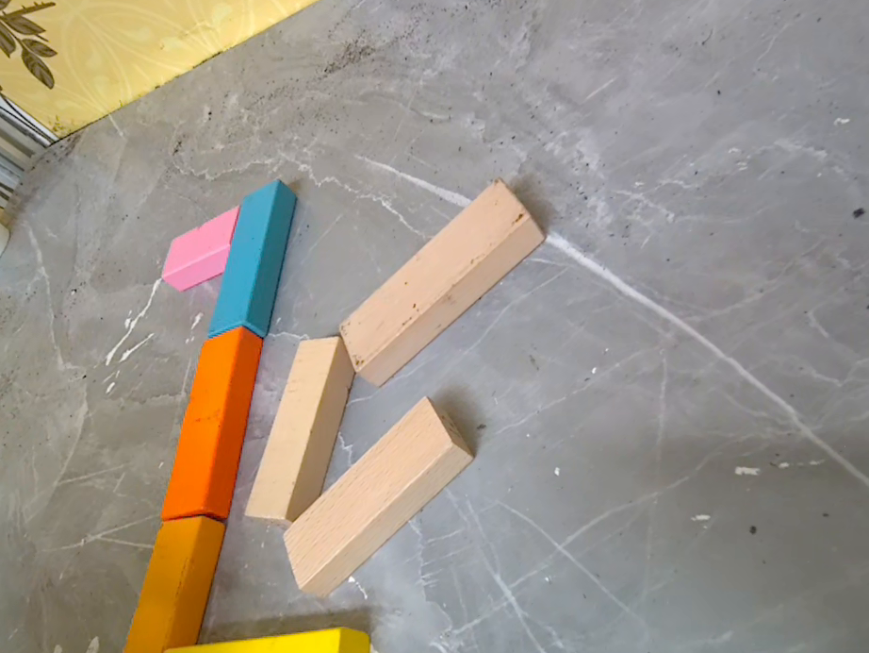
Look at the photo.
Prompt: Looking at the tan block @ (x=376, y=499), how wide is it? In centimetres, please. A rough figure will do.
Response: About 3 centimetres.

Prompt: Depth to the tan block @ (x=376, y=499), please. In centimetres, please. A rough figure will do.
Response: Estimated at 23 centimetres.

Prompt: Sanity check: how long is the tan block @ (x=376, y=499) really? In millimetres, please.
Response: Maybe 77 millimetres.

